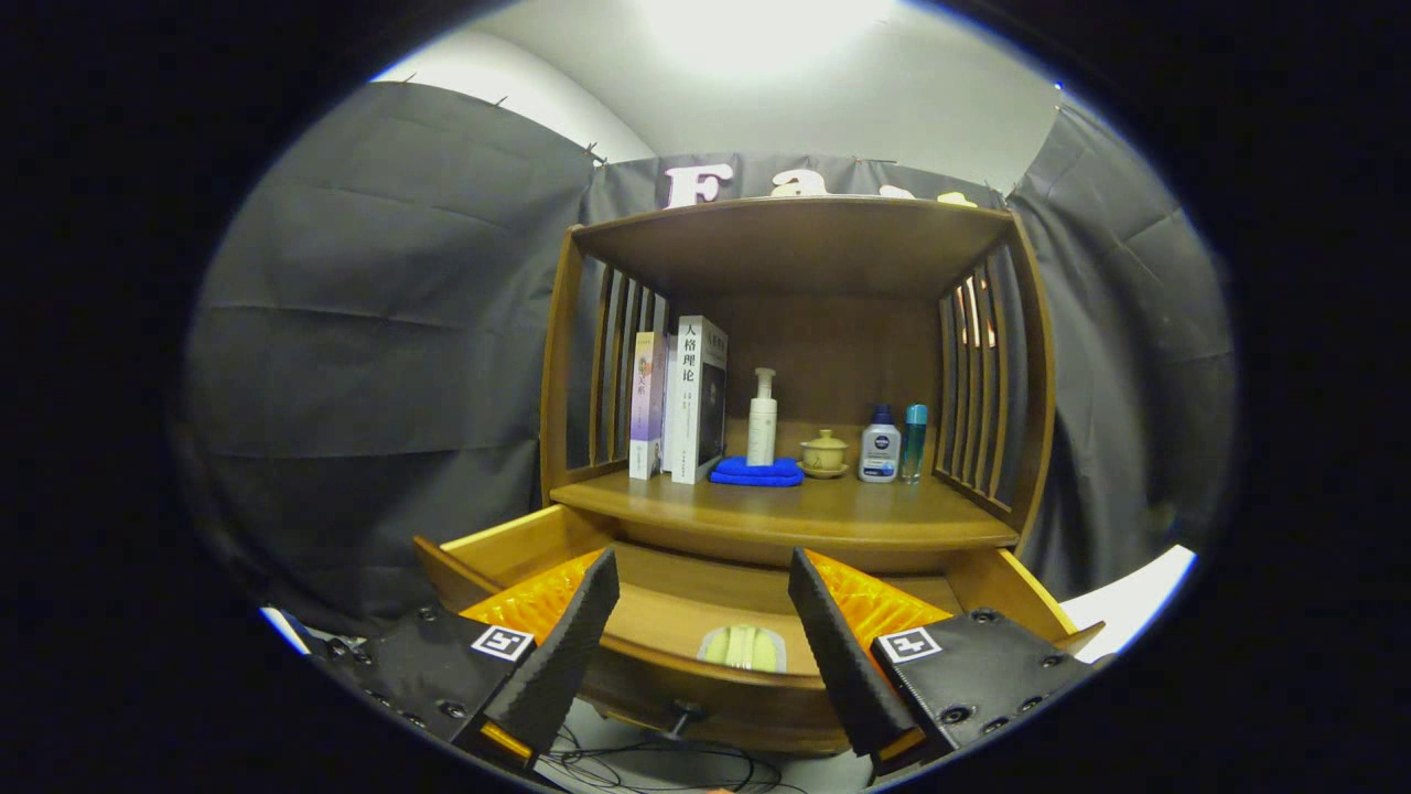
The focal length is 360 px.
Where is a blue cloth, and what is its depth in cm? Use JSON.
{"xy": [776, 475], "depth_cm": 50.7}
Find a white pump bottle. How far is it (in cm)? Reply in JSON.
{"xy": [762, 406], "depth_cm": 57.1}
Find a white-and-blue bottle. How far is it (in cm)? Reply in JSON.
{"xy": [879, 453], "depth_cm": 51.8}
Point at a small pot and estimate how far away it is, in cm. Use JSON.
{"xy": [825, 450], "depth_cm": 54.5}
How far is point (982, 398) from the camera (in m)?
0.396
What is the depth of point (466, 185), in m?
0.668
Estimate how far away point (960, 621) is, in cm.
6.4
